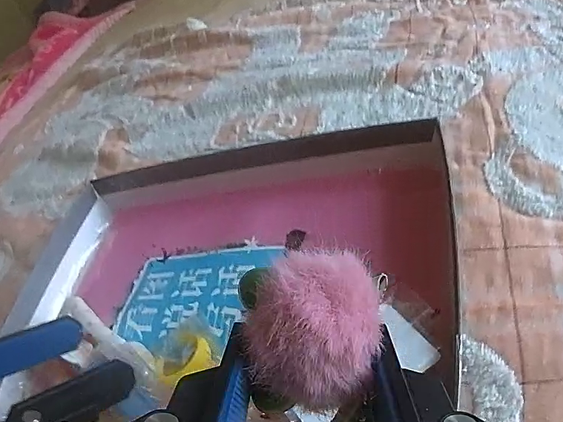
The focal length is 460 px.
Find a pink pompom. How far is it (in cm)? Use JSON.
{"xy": [311, 329], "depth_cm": 9.6}
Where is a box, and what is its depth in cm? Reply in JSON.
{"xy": [372, 192], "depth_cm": 30.1}
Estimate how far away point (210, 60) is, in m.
0.55
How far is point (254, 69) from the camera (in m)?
0.50
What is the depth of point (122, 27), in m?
0.96
